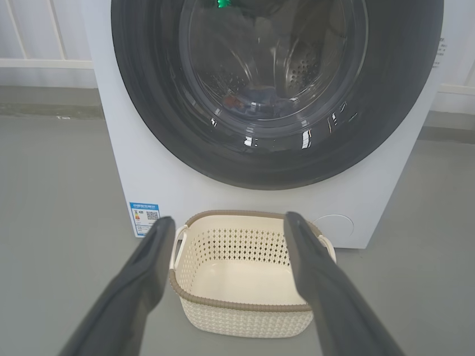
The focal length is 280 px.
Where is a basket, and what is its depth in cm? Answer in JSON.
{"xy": [230, 271], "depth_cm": 62.1}
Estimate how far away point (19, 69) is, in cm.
125.5
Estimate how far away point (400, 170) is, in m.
0.536
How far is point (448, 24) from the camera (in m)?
0.394
